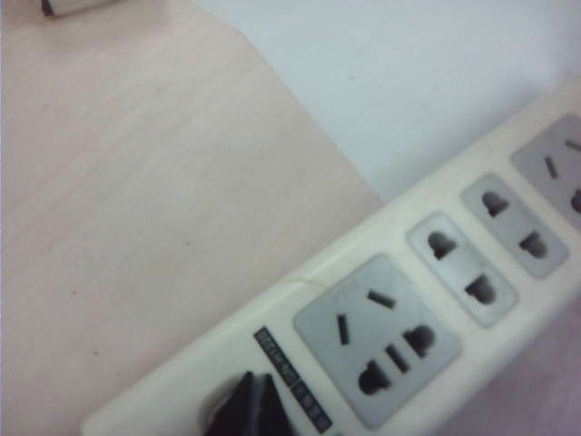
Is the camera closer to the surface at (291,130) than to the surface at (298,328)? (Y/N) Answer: N
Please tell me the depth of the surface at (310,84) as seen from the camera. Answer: 168 millimetres
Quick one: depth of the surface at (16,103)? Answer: 155 millimetres
